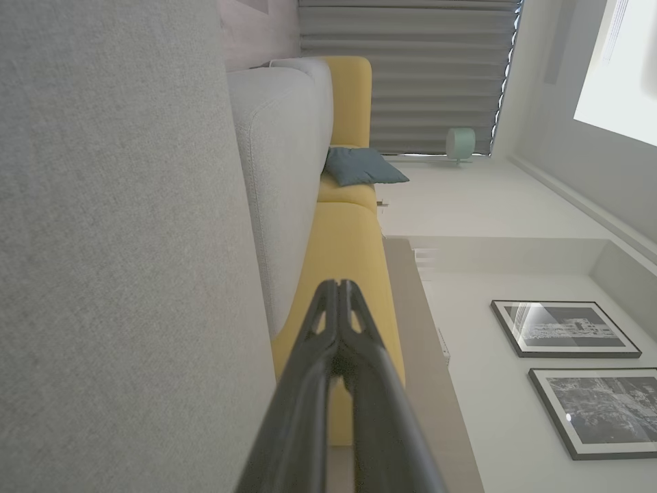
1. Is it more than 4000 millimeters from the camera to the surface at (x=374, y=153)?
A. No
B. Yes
A.
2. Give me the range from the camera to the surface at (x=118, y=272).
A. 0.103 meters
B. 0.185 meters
B.
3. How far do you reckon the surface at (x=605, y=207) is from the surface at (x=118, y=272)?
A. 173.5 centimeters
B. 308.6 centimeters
B.
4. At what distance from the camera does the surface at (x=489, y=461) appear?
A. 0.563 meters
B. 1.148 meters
B.
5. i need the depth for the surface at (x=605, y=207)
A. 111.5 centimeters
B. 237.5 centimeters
B.
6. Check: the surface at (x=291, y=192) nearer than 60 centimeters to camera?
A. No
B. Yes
A.
